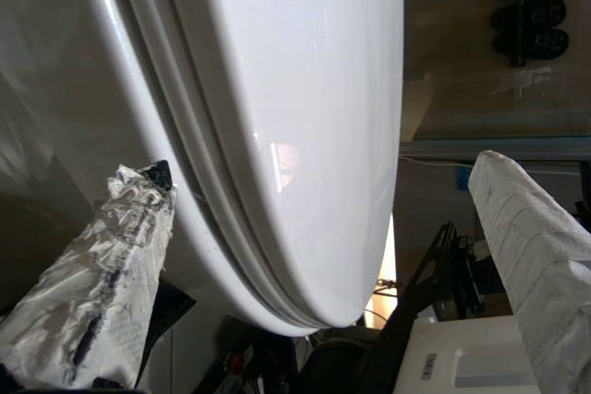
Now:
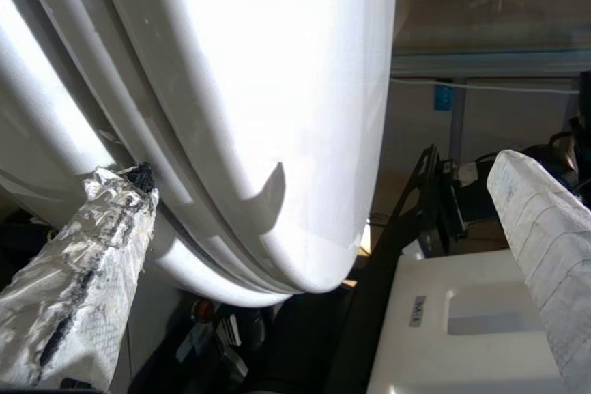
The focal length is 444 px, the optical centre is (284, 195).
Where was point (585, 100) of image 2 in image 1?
[587, 183]
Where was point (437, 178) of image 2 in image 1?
[453, 252]
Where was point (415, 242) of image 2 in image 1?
[430, 308]
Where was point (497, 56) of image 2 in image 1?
[515, 140]
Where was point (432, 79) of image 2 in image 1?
[453, 161]
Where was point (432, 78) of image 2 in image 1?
[453, 160]
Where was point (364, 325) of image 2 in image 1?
[379, 379]
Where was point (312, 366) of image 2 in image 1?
out of view
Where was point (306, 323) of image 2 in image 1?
[327, 378]
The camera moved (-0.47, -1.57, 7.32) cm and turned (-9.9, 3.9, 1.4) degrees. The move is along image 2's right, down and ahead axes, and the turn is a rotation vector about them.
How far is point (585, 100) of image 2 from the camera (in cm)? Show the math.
Match in image 1: (587, 183)
Lens distortion: small
With the camera's turn undone = (587, 183) rotated by (9.9, -3.9, -1.4) degrees = (549, 100)
Shift in x = 549 - 585 = -36 px
Pixels from centre = 549 - 284 = 265 px
Depth = (focal length * move right - pixels from centre * move ahead) / shift = (444 * (-0.47) - 265 * 7.32) / (-36) = (-208.68 - 1939.8) / (-36) = -2148.48 / (-36) = 59.7 cm
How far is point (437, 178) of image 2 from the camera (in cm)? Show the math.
Match in image 1: (453, 252)
Lens distortion: small
With the camera's turn undone = (453, 252) rotated by (9.9, -3.9, -1.4) degrees = (419, 171)
Shift in x = 419 - 437 = -18 px
Pixels from centre = 419 - 284 = 135 px
Depth = (focal length * move right - pixels from centre * move ahead) / shift = (444 * (-0.47) - 135 * 7.32) / (-18) = (-208.68 - 988.2) / (-18) = -1196.88 / (-18) = 66.5 cm
